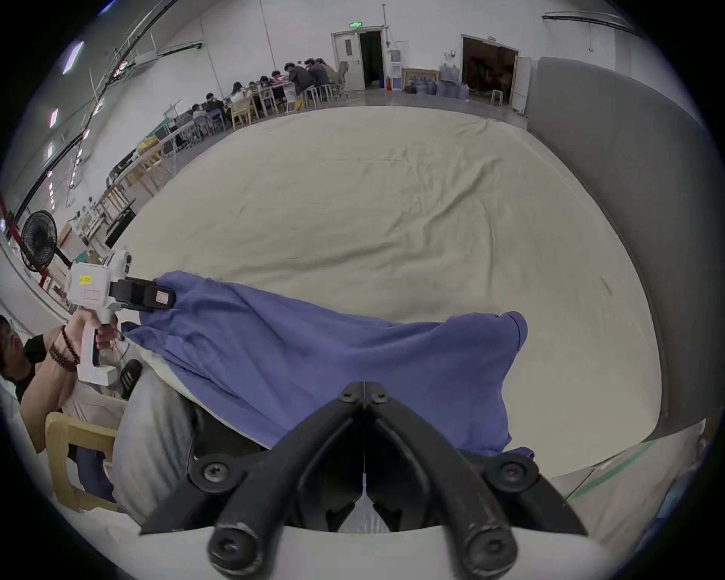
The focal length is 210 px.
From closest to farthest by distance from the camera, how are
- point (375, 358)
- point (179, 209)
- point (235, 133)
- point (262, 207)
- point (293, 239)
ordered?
point (375, 358)
point (293, 239)
point (262, 207)
point (179, 209)
point (235, 133)

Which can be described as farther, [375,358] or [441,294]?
[441,294]

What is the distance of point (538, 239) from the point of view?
31.2 centimetres

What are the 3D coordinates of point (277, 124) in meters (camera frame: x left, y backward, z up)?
(0.488, -0.927, 0.950)

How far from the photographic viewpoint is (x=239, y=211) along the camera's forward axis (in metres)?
0.43

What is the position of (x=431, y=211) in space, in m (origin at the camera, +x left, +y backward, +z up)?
(-0.126, -0.362, 0.144)

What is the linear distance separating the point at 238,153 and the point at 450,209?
0.91m

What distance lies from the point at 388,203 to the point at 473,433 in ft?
1.25

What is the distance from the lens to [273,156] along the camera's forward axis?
604 mm

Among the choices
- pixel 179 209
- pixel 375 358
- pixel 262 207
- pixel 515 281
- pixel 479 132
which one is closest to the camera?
pixel 375 358

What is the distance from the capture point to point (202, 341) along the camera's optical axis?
0.24 m

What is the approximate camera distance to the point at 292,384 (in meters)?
0.21

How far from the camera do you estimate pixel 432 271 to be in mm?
292

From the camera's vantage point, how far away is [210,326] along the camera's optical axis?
0.819ft

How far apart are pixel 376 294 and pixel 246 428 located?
23.0 cm

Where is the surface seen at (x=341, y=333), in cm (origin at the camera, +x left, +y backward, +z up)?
(2.3, -22.5, -4.6)

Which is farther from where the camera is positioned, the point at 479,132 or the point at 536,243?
the point at 479,132

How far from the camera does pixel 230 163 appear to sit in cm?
65.6

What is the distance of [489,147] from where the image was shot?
541mm

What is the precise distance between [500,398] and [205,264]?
0.52 meters

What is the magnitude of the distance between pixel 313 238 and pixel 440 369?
0.902ft

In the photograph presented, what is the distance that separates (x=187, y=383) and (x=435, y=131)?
96.3 centimetres
